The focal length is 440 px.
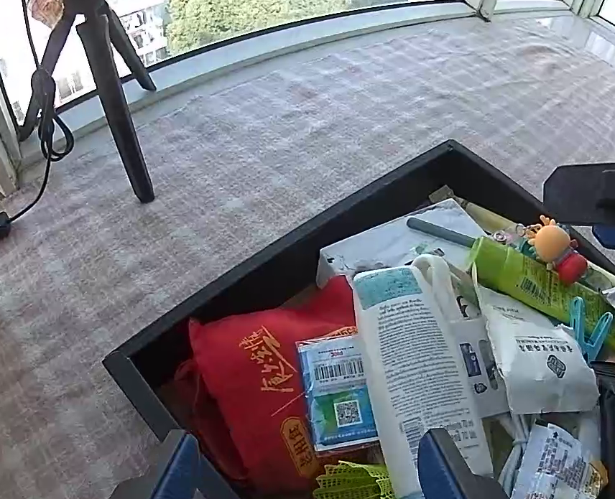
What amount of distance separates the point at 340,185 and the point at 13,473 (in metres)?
0.327

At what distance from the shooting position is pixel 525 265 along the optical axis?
0.827 feet

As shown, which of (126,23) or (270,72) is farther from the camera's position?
(270,72)

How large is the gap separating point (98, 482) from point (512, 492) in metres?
0.219

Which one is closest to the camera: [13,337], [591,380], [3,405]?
[591,380]

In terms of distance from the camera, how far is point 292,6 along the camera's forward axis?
537 mm

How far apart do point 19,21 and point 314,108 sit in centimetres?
31.0

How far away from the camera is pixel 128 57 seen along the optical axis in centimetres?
35.7

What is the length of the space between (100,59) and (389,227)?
0.242 metres

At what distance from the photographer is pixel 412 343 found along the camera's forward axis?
0.620ft

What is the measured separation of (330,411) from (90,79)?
1.349 feet

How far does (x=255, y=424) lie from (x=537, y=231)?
8.54 inches

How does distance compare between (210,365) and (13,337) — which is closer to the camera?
(210,365)

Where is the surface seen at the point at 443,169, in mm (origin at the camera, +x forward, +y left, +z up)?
(358, -114, 70)

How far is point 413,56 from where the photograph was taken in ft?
1.897

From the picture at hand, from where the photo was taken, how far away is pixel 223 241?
0.323m

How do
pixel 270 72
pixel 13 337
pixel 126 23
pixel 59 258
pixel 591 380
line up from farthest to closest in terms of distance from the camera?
pixel 270 72
pixel 126 23
pixel 59 258
pixel 13 337
pixel 591 380

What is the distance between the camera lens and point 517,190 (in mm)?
323

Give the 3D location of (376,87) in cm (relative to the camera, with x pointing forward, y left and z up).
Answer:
(49.8, -8.0, 19.5)

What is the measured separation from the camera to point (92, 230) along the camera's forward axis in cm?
32.2

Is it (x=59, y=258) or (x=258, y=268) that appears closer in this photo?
(x=258, y=268)

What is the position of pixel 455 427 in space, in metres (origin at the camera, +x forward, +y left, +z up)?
(0.165, -0.062, -0.072)

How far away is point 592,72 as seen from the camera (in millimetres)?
713
